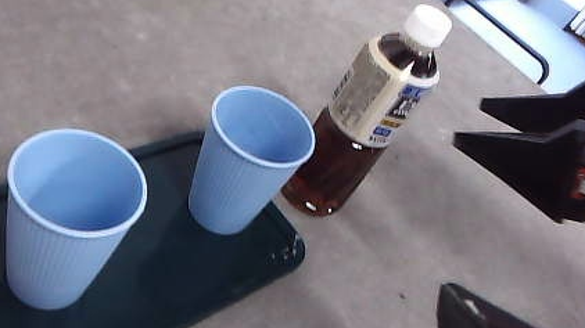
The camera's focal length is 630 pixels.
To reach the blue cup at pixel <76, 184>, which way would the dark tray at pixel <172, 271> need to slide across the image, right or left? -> left
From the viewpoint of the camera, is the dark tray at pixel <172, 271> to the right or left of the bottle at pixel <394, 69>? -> left
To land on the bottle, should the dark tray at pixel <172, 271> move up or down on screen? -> up
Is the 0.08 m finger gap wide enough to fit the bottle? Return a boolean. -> true
